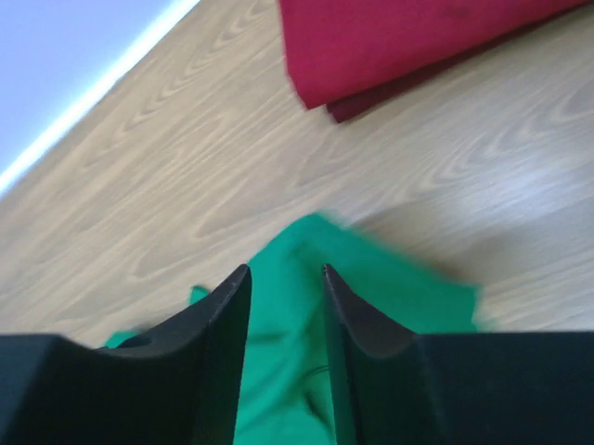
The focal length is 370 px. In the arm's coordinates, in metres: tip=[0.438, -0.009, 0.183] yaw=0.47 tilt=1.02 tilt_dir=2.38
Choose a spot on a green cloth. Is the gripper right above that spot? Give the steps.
Green cloth: pixel (285, 399)
Spot straight below the gripper: (387, 259)
Offset right in the image ≈ -0.091 m
Offset up in the image ≈ -0.123 m
Image right, in the arm's axes = (cos(yaw), sin(yaw)) = (cos(0.47), sin(0.47)) = (0.892, 0.453)
Image up, in the arm's axes = (-sin(yaw), cos(yaw)) = (-0.453, 0.892)
Move = offset right × image right + offset up × image up = -0.091 × (0.892, 0.453) + (-0.123) × (-0.453, 0.892) = (-0.025, -0.151) m
Goal = tip + move = (0.438, -0.009) + (-0.025, -0.151) = (0.413, -0.160) m
Distance to move = √((-0.025)² + (-0.151)²) = 0.153 m
Lined up (within 0.02 m)? 0.153 ≥ 0.02, so no
